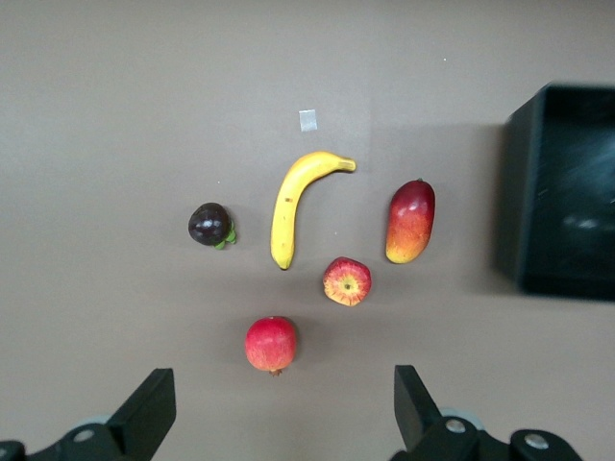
Input: Turn the image upside down: which of the pomegranate or the banana would now appear lower?
A) the banana
B) the pomegranate
Output: A) the banana
Input: A scan reads the image's pixels row by row starting from the top. Which does it reach first, the pomegranate or the banana?
A) the pomegranate
B) the banana
Output: B) the banana
